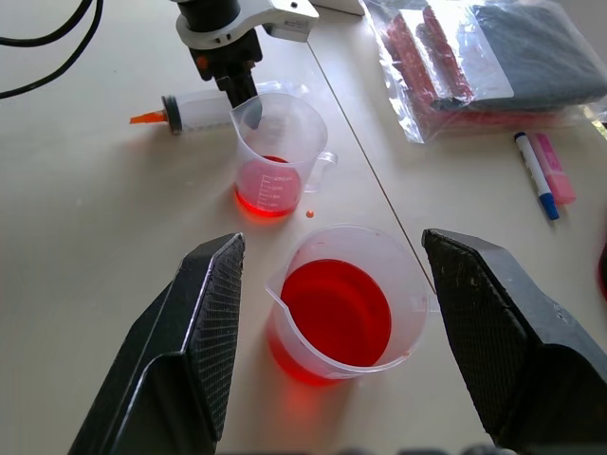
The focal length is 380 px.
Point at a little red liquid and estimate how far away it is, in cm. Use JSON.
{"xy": [268, 189], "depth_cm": 32.0}
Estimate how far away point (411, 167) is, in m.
0.429
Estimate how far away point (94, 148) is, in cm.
35.3
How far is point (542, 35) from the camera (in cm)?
49.9
